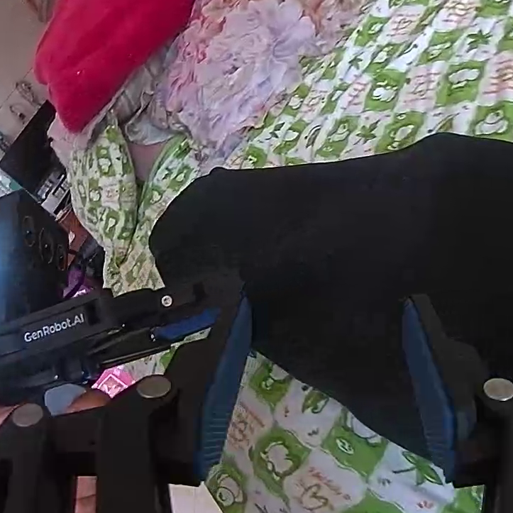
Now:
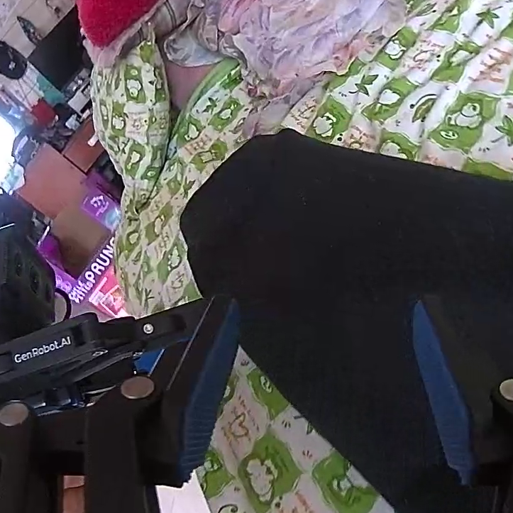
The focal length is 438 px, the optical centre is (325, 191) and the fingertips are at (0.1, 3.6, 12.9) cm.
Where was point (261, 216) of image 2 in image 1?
[202, 225]
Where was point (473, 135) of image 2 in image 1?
[342, 144]
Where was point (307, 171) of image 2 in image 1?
[235, 188]
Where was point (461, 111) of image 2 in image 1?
[336, 132]
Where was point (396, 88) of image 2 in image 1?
[296, 128]
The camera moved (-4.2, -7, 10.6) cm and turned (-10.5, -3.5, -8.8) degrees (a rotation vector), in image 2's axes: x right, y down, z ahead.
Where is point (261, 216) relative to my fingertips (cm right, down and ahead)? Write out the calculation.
Same point in image 1: (202, 225)
Lens distortion: small
Corrected for the turn = (202, 225) rotated by (10.5, 3.5, 8.8) degrees = (232, 128)
Parallax in y = 128 - 216 = -88 px
Pixels from centre = 128 - 191 = -63 px
Depth = (focal length * move down - pixels from centre * move ahead) / parallax = (438 * (-7) - (-63) * 10.6) / (-88) = (-3066 - (-667.8)) / (-88) = -2398.2 / (-88) = 27.3 cm
Right of the camera = (x - centre x) * depth / focal length = (261 - 325) * 27.3 / 438 = -4.0 cm
Down from the camera = (y - centre y) * depth / focal length = (216 - 191) * 27.3 / 438 = 1.6 cm
From the fingertips = (right, down, depth) - fingertips = (-4.0, 1.6, 27.3) - (0.1, 3.6, 12.9) = (-4.1, -2.0, 14.4) cm
Between the fingers? no
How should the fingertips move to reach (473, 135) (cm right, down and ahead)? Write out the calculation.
Same point in image 1: (342, 144)
Lens distortion: too large to triangulate
Estimated depth: about 25.9 cm
Right of the camera: about 9.2 cm
Down from the camera: about -3.5 cm
From the fingertips = (right, down, depth) - fingertips = (9.2, -3.5, 25.9) - (0.1, 3.6, 12.9) = (9.1, -7.1, 13.0) cm
Between the fingers? no
